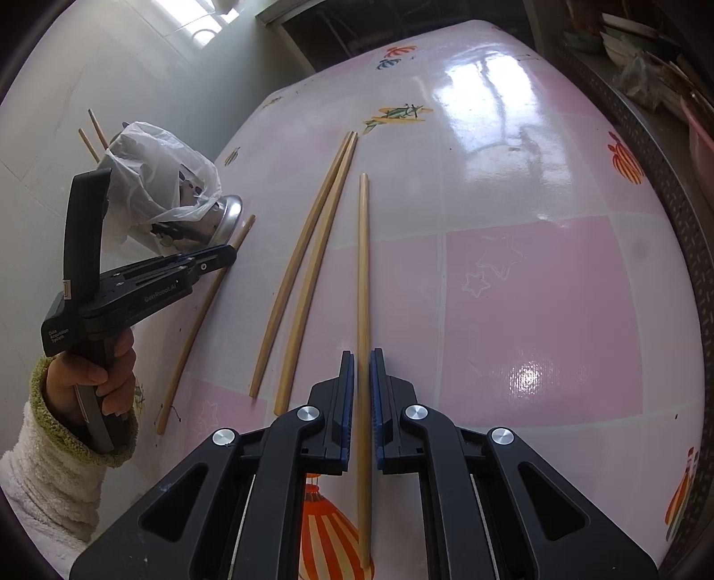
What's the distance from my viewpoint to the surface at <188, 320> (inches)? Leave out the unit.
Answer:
9.2
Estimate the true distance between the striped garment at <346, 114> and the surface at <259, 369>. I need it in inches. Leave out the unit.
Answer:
Not in this picture
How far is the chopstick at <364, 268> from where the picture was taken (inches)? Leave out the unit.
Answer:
6.0
